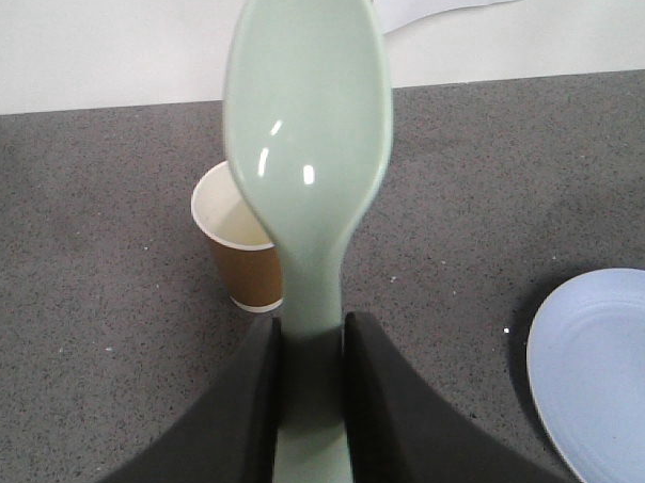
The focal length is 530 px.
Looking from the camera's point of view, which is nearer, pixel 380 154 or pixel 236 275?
pixel 380 154

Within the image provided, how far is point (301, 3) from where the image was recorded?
0.404 ft

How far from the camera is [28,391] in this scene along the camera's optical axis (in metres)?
0.417

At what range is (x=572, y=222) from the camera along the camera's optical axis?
54.7 cm

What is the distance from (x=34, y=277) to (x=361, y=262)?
0.297 metres

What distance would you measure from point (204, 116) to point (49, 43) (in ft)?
0.561

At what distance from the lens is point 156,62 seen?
1.868ft

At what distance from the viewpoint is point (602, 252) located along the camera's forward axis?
0.528 metres

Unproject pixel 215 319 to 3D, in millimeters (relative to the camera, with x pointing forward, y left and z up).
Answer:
(462, 93, -68)

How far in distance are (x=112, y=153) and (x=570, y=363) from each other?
19.08 inches

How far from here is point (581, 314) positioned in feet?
1.551

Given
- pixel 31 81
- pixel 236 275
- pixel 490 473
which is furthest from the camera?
pixel 31 81

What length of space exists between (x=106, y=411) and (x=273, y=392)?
370 mm

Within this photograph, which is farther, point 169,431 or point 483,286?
point 483,286

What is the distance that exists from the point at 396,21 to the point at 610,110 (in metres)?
0.304

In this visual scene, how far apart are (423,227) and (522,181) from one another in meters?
0.132

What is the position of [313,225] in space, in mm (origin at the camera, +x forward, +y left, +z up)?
(119, 2, 4)

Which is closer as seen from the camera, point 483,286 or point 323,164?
point 323,164

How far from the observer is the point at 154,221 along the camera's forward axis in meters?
0.514

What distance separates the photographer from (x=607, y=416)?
430 mm

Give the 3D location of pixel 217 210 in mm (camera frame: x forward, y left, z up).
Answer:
(416, 83, 25)

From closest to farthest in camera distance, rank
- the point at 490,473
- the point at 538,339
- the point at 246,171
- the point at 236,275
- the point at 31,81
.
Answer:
the point at 490,473 → the point at 246,171 → the point at 236,275 → the point at 538,339 → the point at 31,81

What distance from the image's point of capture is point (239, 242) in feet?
1.496
